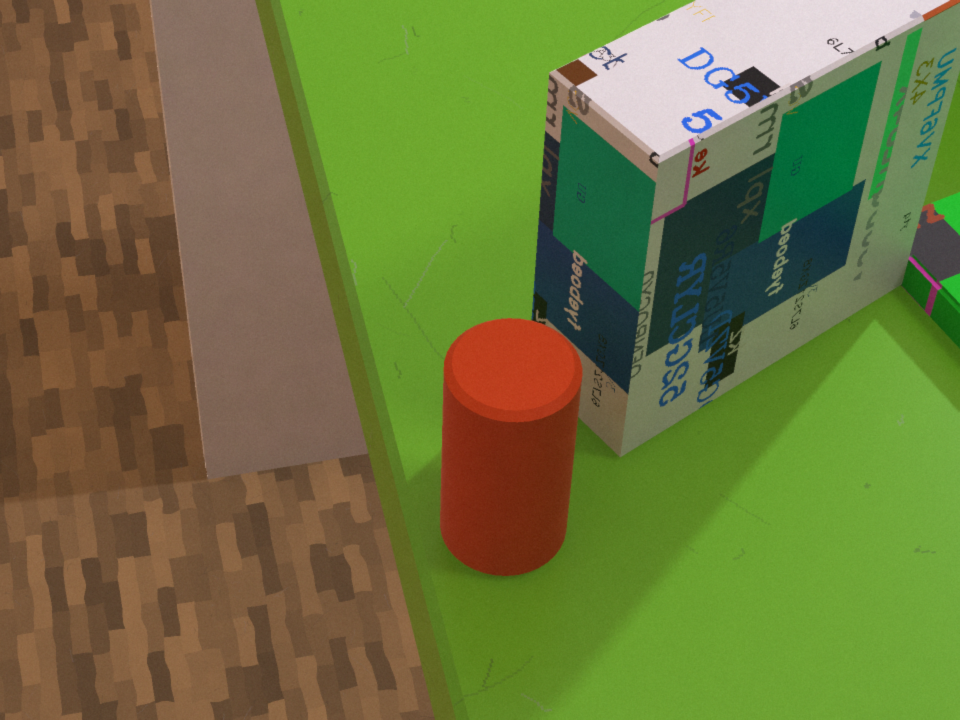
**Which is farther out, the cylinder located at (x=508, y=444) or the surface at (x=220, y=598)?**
the surface at (x=220, y=598)

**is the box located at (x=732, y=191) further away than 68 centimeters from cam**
no

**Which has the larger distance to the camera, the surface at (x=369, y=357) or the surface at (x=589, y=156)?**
the surface at (x=369, y=357)

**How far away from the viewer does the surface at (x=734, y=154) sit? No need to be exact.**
about 35 centimeters

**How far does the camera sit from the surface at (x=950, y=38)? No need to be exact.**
about 37 centimeters

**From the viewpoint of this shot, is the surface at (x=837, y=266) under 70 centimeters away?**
yes

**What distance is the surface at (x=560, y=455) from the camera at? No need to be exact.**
about 35 centimeters

